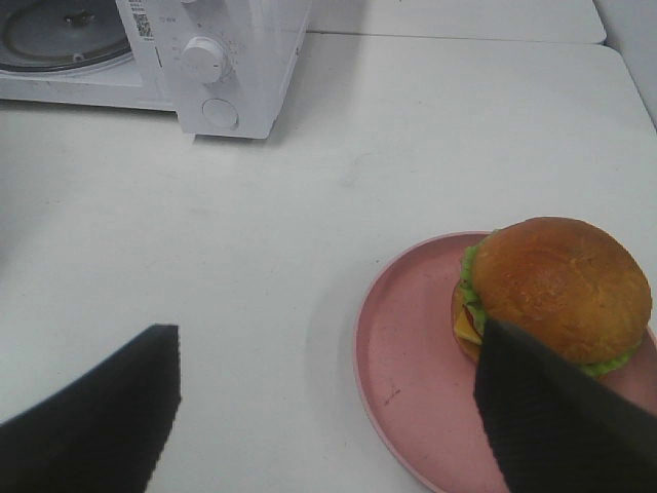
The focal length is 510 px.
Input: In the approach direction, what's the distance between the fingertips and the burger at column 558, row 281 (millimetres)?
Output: Close to 172 millimetres.
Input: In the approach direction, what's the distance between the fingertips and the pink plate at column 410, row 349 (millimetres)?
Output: Close to 225 millimetres.
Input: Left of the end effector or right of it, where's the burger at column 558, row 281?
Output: Hmm, right.
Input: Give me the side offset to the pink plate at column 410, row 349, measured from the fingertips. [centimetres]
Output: 6.6 centimetres right to line up with the pink plate at column 410, row 349.
